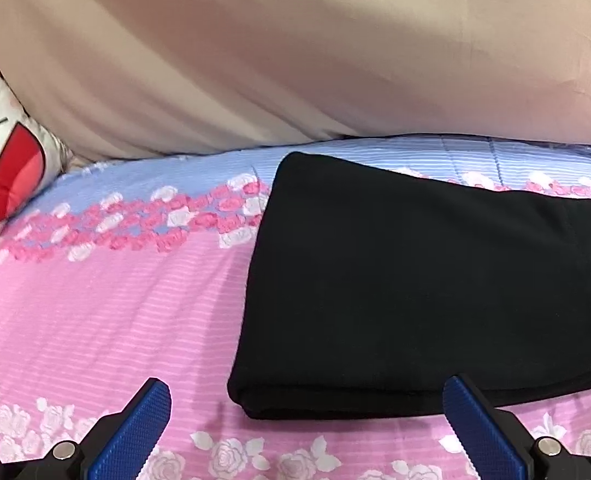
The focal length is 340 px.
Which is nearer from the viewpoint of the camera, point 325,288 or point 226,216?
point 325,288

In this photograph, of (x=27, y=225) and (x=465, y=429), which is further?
(x=27, y=225)

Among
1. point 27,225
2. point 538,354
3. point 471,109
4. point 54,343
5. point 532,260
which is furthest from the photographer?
point 27,225

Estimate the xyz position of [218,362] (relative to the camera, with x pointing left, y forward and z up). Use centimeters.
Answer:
(5.1, 20.7, -8.0)

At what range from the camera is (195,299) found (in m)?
0.26

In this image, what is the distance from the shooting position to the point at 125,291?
0.27 metres

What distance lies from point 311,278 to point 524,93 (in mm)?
336

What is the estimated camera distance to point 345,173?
0.959ft

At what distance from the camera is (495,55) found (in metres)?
0.27

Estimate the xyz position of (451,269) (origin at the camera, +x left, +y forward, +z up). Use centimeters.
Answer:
(-9.9, 19.7, -1.7)

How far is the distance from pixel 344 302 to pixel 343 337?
0.02m

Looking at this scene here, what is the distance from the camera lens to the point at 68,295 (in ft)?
0.91

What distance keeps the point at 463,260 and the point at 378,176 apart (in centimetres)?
11.3

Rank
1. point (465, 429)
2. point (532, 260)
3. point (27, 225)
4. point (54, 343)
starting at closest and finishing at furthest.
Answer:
point (465, 429)
point (532, 260)
point (54, 343)
point (27, 225)

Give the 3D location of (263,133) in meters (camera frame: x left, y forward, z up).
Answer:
(0.044, 0.437, 0.144)

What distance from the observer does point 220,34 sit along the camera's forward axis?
0.31m

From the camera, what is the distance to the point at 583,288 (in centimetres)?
16.3

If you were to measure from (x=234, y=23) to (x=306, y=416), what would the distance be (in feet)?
1.16

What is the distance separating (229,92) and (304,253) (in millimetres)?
266

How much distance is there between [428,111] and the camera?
1.177ft

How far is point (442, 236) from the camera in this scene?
0.718 ft

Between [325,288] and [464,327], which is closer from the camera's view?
[464,327]

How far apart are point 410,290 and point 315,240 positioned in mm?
75
